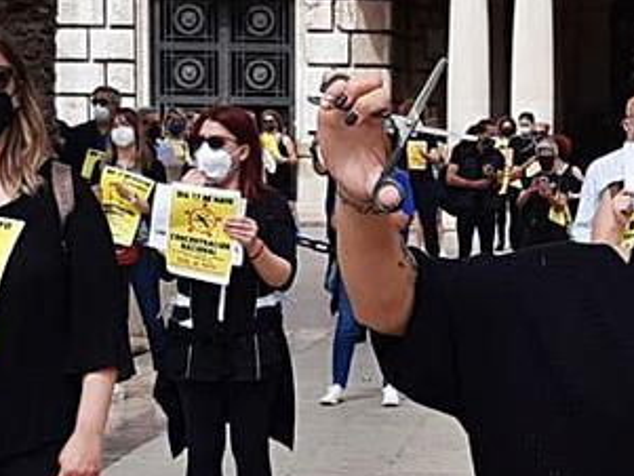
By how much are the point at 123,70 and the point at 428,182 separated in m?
16.6

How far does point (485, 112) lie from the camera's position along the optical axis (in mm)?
30526

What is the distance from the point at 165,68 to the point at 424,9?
164 inches

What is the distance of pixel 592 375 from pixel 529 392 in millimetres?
101

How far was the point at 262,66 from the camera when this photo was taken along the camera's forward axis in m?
33.0

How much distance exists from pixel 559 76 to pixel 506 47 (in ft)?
5.93

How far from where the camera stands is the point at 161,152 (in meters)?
21.0

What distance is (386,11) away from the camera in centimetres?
3263

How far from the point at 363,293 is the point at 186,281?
218 inches

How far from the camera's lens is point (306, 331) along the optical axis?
1927cm

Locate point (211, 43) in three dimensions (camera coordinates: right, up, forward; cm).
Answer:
(-157, 295, 3302)

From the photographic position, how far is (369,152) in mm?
2913

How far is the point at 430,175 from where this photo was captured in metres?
17.0

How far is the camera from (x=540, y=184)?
21.6m

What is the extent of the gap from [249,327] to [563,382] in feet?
18.6

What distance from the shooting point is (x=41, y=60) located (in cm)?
1563

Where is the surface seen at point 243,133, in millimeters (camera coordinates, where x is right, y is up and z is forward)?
(-291, 420, 8752)

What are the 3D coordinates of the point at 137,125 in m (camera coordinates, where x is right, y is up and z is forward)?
(-1.49, 0.94, 18.38)
